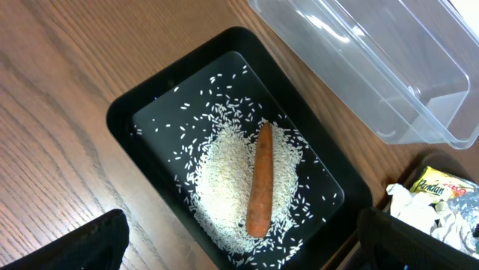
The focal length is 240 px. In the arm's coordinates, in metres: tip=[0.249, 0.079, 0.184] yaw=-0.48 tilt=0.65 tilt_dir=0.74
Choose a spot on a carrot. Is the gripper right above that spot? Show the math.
Carrot: pixel (260, 205)
Going straight down, the gripper lands at: (197, 188)
Error right in the picture ≈ 0.065 m
Error up in the picture ≈ -0.017 m
Picture right, in the arm's axes = (cos(yaw), sin(yaw)) = (cos(-0.48), sin(-0.48)) = (0.887, -0.462)
Picture up, in the arm's axes = (-sin(yaw), cos(yaw)) = (0.462, 0.887)
Move = error right × picture right + error up × picture up = 0.065 × (0.887, -0.462) + (-0.017) × (0.462, 0.887) = (0.050, -0.045) m
New position = tip + move = (0.249, 0.079) + (0.050, -0.045) = (0.299, 0.034) m
Length of the move = √(0.050² + (-0.045)²) = 0.067 m
Lined up (within 0.02 m)? 0.067 ≥ 0.02, so no
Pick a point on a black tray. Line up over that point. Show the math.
Black tray: pixel (233, 53)
Going straight down, the gripper lands at: (197, 188)
Error right in the picture ≈ 0.038 m
Error up in the picture ≈ 0.165 m
Picture right, in the arm's axes = (cos(yaw), sin(yaw)) = (cos(-0.48), sin(-0.48)) = (0.887, -0.462)
Picture up, in the arm's axes = (-sin(yaw), cos(yaw)) = (0.462, 0.887)
Move = error right × picture right + error up × picture up = 0.038 × (0.887, -0.462) + 0.165 × (0.462, 0.887) = (0.110, 0.129) m
New position = tip + move = (0.249, 0.079) + (0.110, 0.129) = (0.359, 0.208) m
Length of the move = √(0.110² + 0.129²) = 0.170 m
Lined up before the move (within 0.02 m)? 0.170 ≥ 0.02, so no
